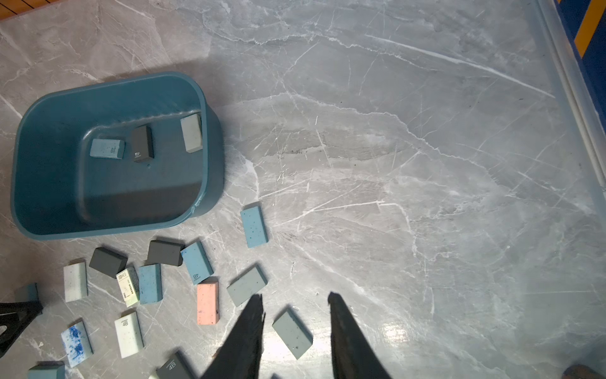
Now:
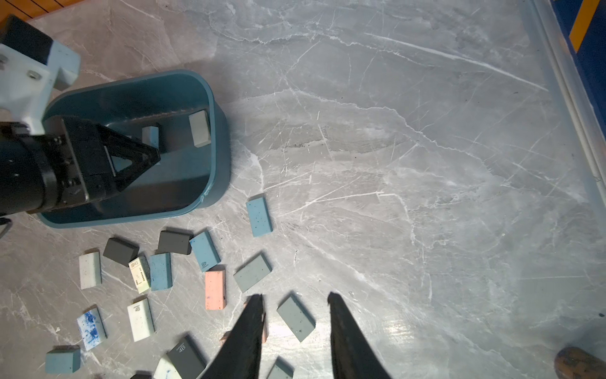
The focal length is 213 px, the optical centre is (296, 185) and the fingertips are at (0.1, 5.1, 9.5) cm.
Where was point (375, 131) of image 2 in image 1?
[375, 137]
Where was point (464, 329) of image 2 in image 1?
[467, 346]
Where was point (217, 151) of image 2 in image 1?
[210, 157]
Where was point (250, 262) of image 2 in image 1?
[244, 275]
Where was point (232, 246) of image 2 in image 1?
[226, 257]
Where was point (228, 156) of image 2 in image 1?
[222, 162]
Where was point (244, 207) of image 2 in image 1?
[238, 217]
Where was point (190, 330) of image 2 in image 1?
[181, 346]
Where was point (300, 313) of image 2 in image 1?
[297, 328]
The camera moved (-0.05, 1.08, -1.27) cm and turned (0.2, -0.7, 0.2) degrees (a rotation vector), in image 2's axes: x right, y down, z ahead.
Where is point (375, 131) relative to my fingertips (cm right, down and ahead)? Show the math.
Same point in image 1: (375, 137)
Lens distortion: small
With the camera's turn undone = (375, 137) rotated by (-0.2, 0.7, -0.2) degrees = (378, 137)
Disparity in y = 137 - 131 = 6 px, too small to triangulate
Depth by eye: about 28.2 cm
Right of the camera: about 10.5 cm
Down from the camera: about -6.7 cm
Offset = (right, down, depth) - fingertips = (10.5, -6.7, 28.2) - (0.1, 5.1, 9.5) = (10.4, -11.8, 18.7) cm
Is that point where the fingertips would close? no
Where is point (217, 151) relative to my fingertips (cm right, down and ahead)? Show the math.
Same point in image 1: (210, 157)
Lens distortion: small
With the camera's turn undone = (210, 157) rotated by (-0.2, 0.7, -0.2) degrees = (213, 158)
Disparity in y = 158 - 151 = 7 px, too small to triangulate
Depth by eye: about 24.4 cm
Right of the camera: about -9.0 cm
Down from the camera: about -3.6 cm
Offset = (right, down, depth) - fingertips = (-9.0, -3.6, 24.4) - (0.1, 5.1, 9.5) = (-9.1, -8.7, 14.9) cm
Is that point where the fingertips would close? no
